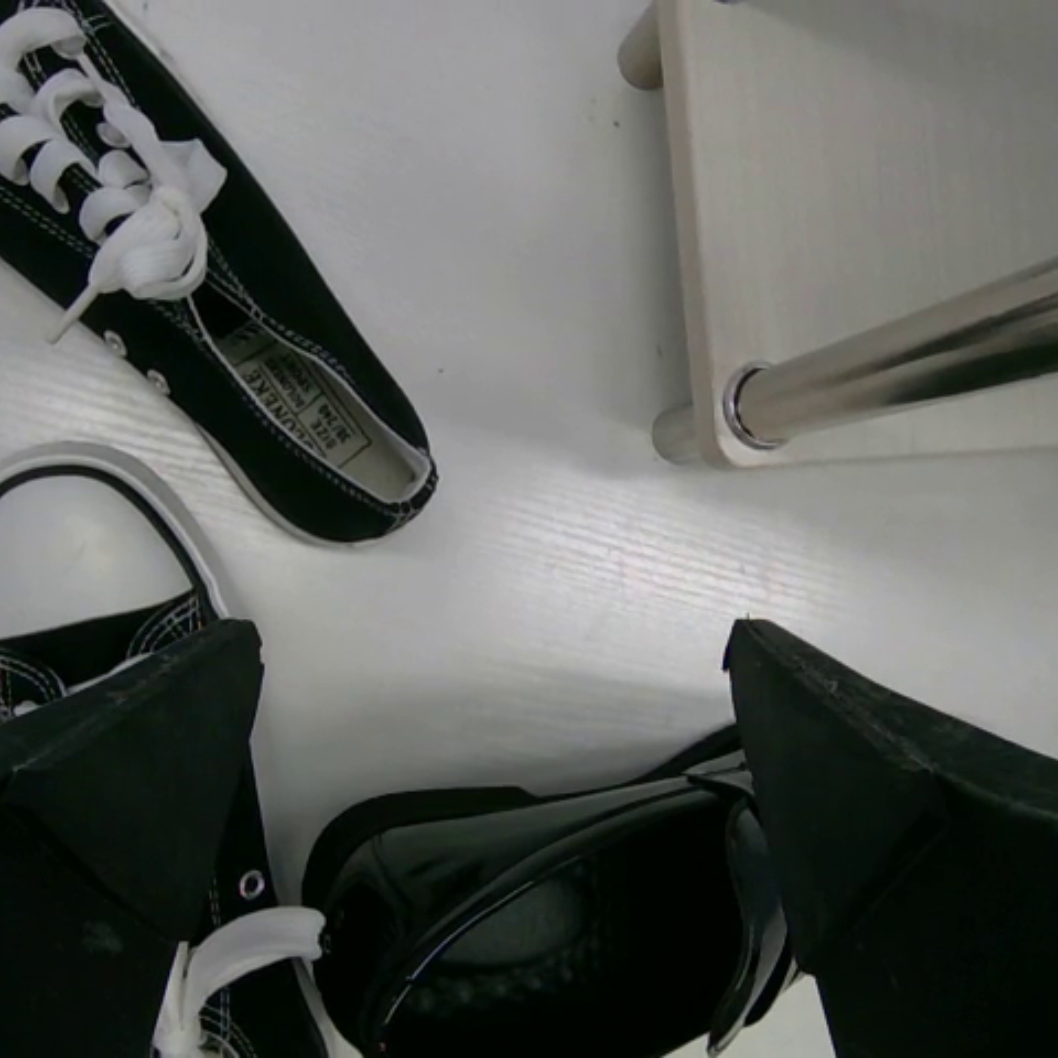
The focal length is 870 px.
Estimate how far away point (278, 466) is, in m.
0.280
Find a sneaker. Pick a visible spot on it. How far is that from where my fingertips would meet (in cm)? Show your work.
Where the fingertips would meet: pixel (492, 635), depth ≈ 14.9 cm
Sneaker: pixel (31, 115), depth ≈ 24.0 cm
Forward = object depth - fingertip depth = 24.0 - 14.9 = 9.1 cm
Right of the fingertips ≈ -13.4 cm
Down from the fingertips ≈ -13.6 cm
Total distance = √(forward² + right² + down²) = √(9.1² + (-13.4)² + (-13.6)²) = 21.2 cm
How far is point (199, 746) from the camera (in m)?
0.121
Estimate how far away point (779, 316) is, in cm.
30.4
